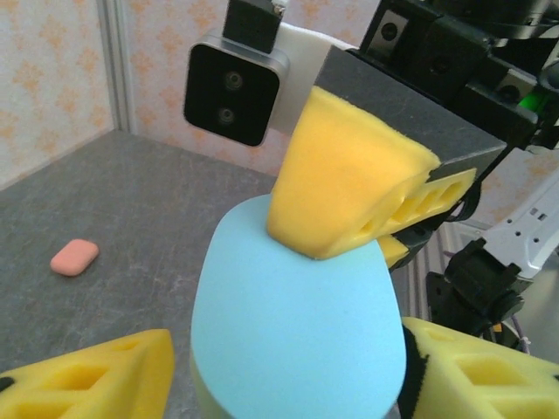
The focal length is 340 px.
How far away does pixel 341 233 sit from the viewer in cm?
7.3

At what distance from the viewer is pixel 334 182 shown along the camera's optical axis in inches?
2.87

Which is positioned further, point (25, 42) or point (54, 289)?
point (25, 42)

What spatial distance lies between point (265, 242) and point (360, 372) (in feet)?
0.110

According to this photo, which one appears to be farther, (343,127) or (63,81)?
(63,81)

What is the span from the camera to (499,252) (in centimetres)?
40.6

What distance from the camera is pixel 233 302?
68 mm

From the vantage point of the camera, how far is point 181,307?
463 mm

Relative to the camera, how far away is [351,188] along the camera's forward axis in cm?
7.2

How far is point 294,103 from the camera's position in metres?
0.163

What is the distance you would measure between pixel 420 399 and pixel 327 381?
0.024 metres

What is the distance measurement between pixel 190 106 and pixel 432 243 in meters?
0.621

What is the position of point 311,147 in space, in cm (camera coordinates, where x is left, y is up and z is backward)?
(-0.8, 1.4, -7.5)

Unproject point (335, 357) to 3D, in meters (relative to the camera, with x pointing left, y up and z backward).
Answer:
(-0.011, -0.027, -0.063)

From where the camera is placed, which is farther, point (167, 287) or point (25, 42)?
point (25, 42)

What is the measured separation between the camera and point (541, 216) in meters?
0.377

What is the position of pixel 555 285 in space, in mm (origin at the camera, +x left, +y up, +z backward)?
(-516, -138, -628)

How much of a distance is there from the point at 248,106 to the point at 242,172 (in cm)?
60.9

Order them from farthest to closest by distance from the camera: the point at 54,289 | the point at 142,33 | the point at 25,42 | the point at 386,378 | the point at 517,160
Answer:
1. the point at 142,33
2. the point at 517,160
3. the point at 25,42
4. the point at 54,289
5. the point at 386,378

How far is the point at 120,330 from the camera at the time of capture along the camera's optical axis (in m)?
0.423

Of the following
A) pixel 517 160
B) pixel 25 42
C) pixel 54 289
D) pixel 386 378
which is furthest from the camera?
pixel 517 160

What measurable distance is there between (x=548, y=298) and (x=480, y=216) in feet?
0.654

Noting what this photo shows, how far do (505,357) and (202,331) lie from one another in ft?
0.195
